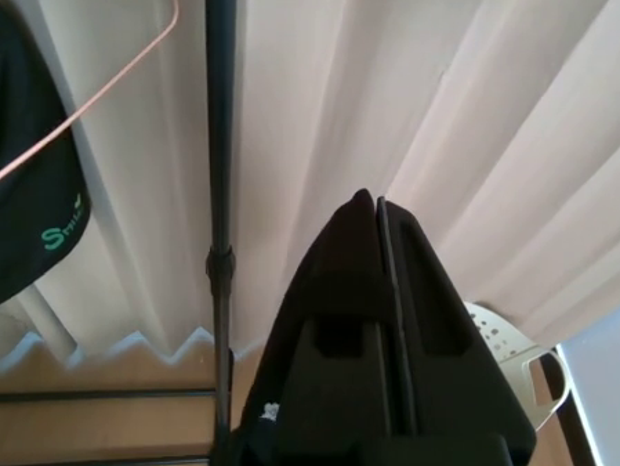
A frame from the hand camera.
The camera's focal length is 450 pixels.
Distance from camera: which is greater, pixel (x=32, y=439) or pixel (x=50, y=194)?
Pixel (x=32, y=439), it's more distant.
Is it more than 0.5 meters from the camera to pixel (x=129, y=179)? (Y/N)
Y
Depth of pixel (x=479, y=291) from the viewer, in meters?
It's 1.067 meters away.
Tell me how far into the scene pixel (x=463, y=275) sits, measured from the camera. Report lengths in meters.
Approximately 0.997 meters.
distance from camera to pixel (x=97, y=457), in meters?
Estimated at 1.095 meters.
